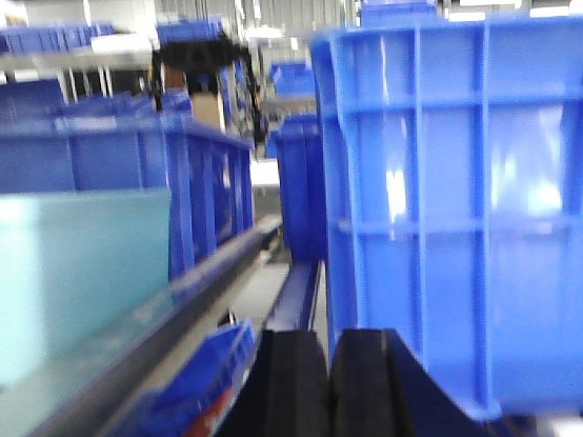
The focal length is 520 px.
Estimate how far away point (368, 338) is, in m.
0.110
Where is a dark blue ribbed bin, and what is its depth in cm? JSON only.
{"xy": [495, 198], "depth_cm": 22.5}
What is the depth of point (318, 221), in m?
0.654
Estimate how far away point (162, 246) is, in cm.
48.7
